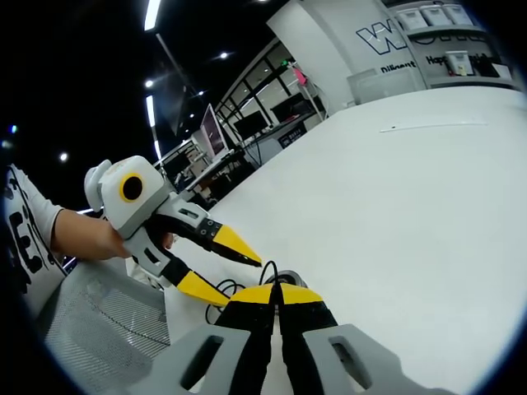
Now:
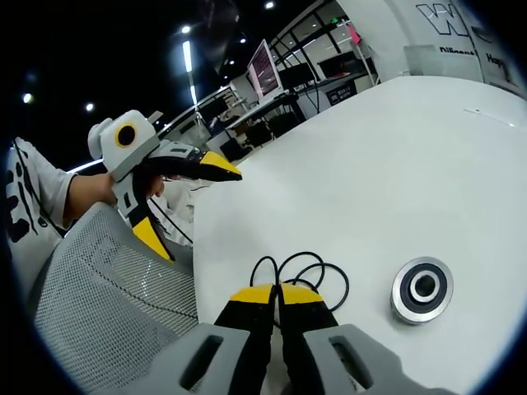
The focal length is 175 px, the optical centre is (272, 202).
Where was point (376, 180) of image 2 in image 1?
[277, 224]
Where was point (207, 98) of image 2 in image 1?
[170, 153]
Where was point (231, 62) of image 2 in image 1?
[191, 116]
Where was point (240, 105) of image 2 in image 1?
[202, 159]
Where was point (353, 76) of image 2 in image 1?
[302, 118]
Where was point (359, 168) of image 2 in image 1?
[269, 216]
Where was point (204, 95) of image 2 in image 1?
[167, 149]
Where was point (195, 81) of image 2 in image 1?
[158, 135]
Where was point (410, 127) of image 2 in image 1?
[320, 169]
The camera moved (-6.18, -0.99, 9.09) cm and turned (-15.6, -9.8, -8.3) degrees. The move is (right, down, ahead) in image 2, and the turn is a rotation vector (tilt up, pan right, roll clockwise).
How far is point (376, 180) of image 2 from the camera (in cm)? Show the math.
In image 1: (277, 224)
Lens distortion: too large to triangulate
Depth ≈ 16.8 cm
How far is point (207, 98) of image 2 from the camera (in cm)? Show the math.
In image 1: (170, 153)
Lens distortion: too large to triangulate
Depth ≈ 384.5 cm
